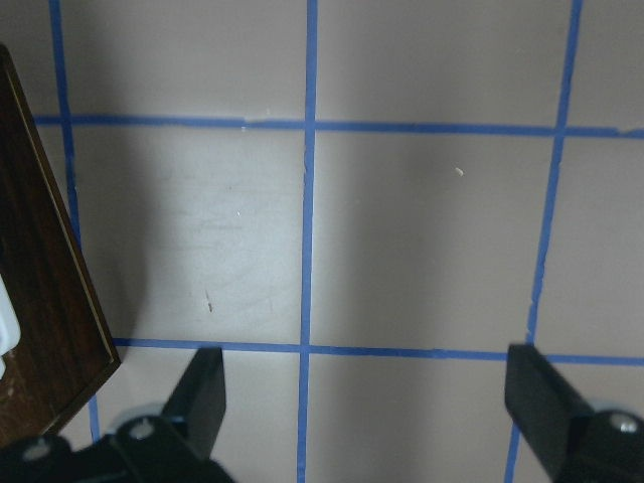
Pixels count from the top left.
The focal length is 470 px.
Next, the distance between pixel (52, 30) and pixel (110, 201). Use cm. 16.5 cm.
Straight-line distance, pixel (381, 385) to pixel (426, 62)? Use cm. 33.6 cm.
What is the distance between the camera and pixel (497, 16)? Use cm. 42.2 cm.
